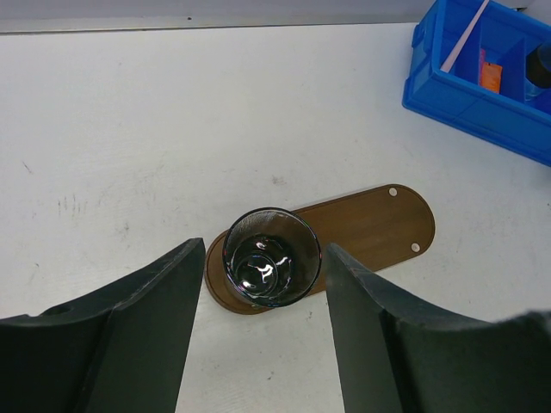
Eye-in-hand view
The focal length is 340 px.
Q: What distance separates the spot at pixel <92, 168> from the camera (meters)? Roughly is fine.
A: 0.40 meters
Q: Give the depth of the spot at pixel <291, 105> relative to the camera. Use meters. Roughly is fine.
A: 0.49 meters
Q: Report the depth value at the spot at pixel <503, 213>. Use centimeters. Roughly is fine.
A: 52 centimeters
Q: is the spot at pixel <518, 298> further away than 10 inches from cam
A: yes
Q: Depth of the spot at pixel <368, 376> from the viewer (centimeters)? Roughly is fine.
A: 8 centimeters
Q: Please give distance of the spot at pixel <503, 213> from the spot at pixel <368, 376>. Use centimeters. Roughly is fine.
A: 55 centimeters
